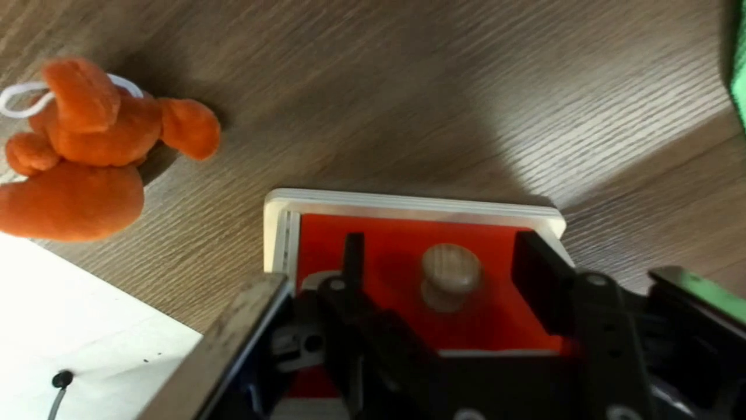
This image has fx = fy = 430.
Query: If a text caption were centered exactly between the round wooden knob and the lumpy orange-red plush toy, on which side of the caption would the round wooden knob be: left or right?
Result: right
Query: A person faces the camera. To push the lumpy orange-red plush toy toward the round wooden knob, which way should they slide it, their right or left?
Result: left
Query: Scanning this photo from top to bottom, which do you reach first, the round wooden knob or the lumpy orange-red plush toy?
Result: the lumpy orange-red plush toy
